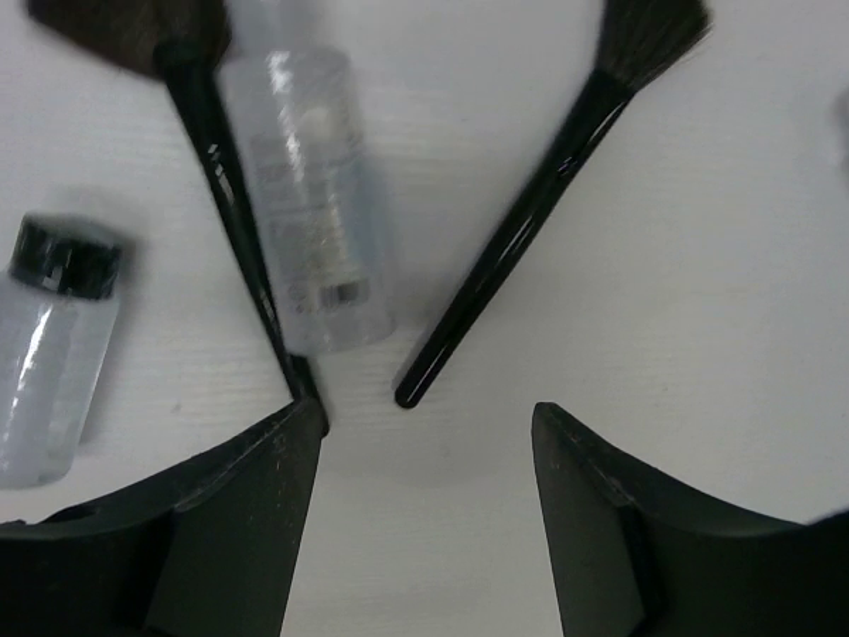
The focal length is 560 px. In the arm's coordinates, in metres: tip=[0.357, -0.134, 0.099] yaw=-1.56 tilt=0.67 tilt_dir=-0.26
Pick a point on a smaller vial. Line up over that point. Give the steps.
Smaller vial: pixel (51, 347)
Where the gripper would land: (393, 344)
Gap right in the picture ~ -0.113 m
Gap up in the picture ~ 0.010 m
Picture right, in the arm's axes = (cos(yaw), sin(yaw)) = (cos(-1.56), sin(-1.56)) = (0.011, -1.000)
Picture up, in the arm's axes = (-sin(yaw), cos(yaw)) = (1.000, 0.011)
Move = gap right * picture right + gap up * picture up = -0.113 * (0.011, -1.000) + 0.010 * (1.000, 0.011) = (0.009, 0.113) m
Target = tip + move = (0.357, -0.134) + (0.009, 0.113) = (0.366, -0.021) m
Length of the move = sqrt(0.009**2 + 0.113**2) = 0.113 m
Lined up before the move (within 0.02 m)? 0.113 >= 0.02, so no
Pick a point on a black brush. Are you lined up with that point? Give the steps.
Black brush: pixel (544, 211)
Where the gripper would land: (393, 344)
Gap right in the picture ~ 0.058 m
Gap up in the picture ~ 0.053 m
Picture right, in the arm's axes = (cos(yaw), sin(yaw)) = (cos(-1.56), sin(-1.56)) = (0.011, -1.000)
Picture up, in the arm's axes = (-sin(yaw), cos(yaw)) = (1.000, 0.011)
Move = gap right * picture right + gap up * picture up = 0.058 * (0.011, -1.000) + 0.053 * (1.000, 0.011) = (0.054, -0.057) m
Target = tip + move = (0.357, -0.134) + (0.054, -0.057) = (0.411, -0.191) m
Length of the move = sqrt(0.054**2 + (-0.057)**2) = 0.079 m
Lined up (within 0.02 m)? 0.079 >= 0.02, so no
